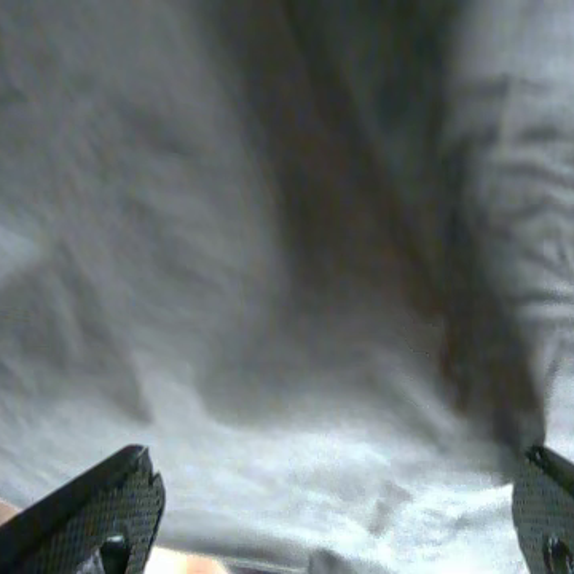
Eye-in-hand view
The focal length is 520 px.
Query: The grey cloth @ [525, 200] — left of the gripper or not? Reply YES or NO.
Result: NO.
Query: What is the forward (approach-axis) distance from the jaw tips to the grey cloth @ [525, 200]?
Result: 45 mm.
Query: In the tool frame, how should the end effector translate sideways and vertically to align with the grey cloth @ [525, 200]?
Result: Right 44 mm; up 40 mm.
